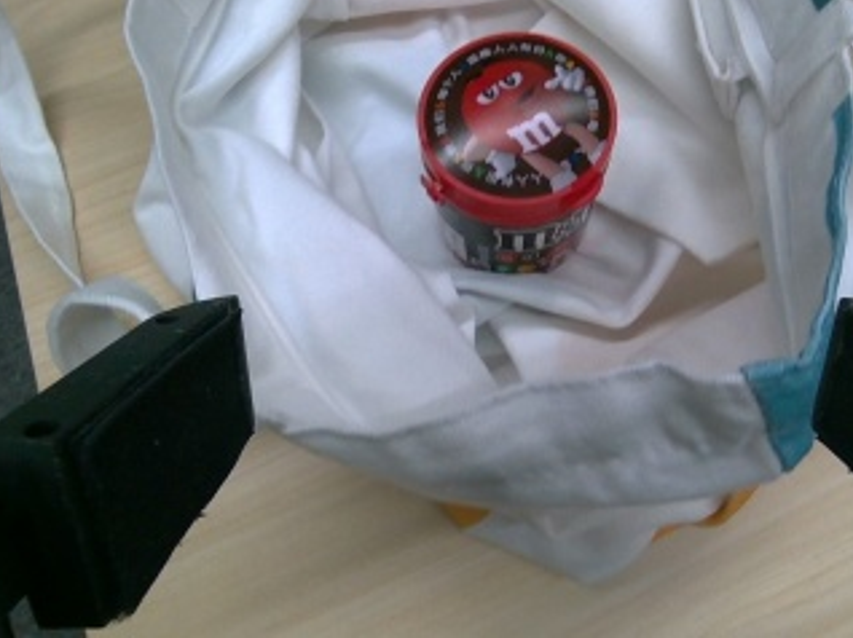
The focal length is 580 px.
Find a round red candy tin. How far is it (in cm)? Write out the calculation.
Location: (516, 100)
Endpoints: (517, 33), (517, 272)
Size in the image = 272 − 33 = 239 px
True size ≈ 8.2 cm
Depth = focal length × true size / size in the image = 580 × 8.2 / 239 = 19.9 cm
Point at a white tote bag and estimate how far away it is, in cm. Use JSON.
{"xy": [580, 398], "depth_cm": 13.3}
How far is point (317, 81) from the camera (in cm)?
28.2
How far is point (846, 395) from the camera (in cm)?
8.8
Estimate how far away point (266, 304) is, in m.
0.187
